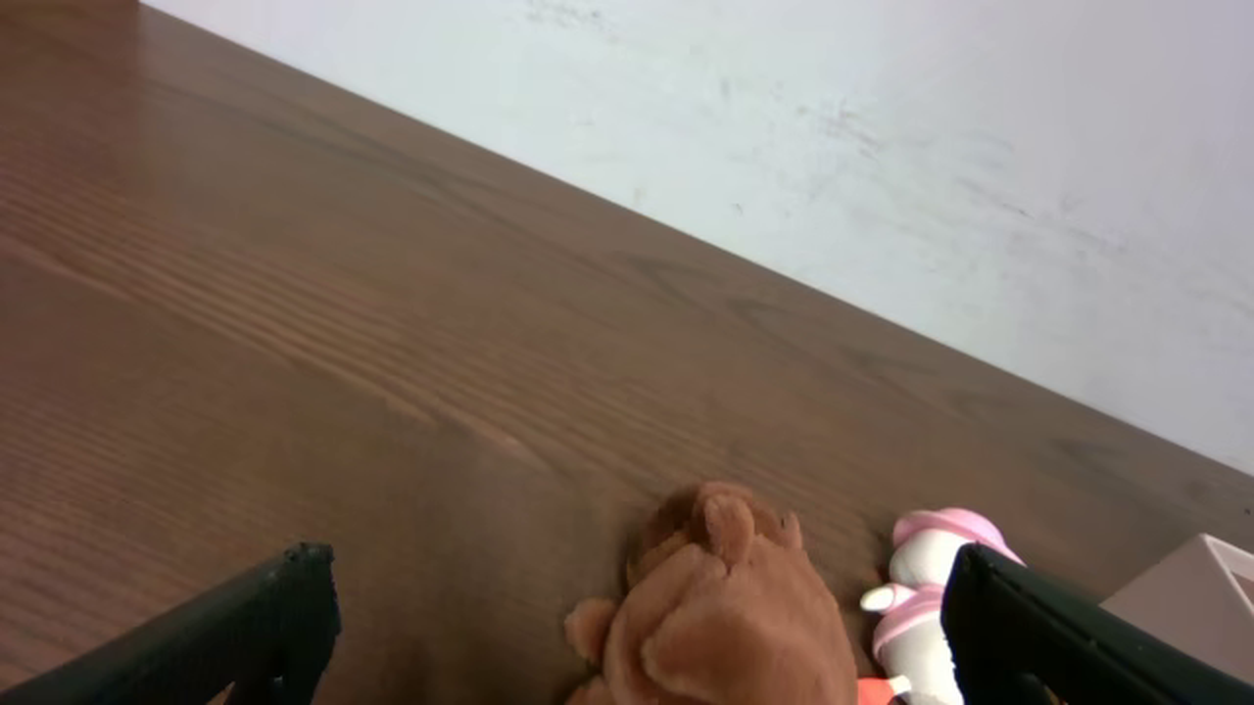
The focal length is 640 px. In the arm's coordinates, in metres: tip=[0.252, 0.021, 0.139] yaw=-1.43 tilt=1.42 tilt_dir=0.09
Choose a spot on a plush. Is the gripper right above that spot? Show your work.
Plush: pixel (720, 635)
Where the gripper would land: below the image
Offset right in the image ≈ 0.055 m
Offset up in the image ≈ 0.044 m
Image right, in the arm's axes = (cos(yaw), sin(yaw)) = (cos(-1.43), sin(-1.43)) = (0.140, -0.990)
Image up, in the arm's axes = (-sin(yaw), cos(yaw)) = (0.990, 0.140)
Move = offset right × image right + offset up × image up = 0.055 × (0.140, -0.990) + 0.044 × (0.990, 0.140) = (0.051, -0.048) m
Target = tip + move = (0.252, 0.021) + (0.051, -0.048) = (0.303, -0.027) m
Length of the move = √(0.051² + (-0.048)²) = 0.070 m
Lined up (within 0.02 m)? 0.070 ≥ 0.02, so no
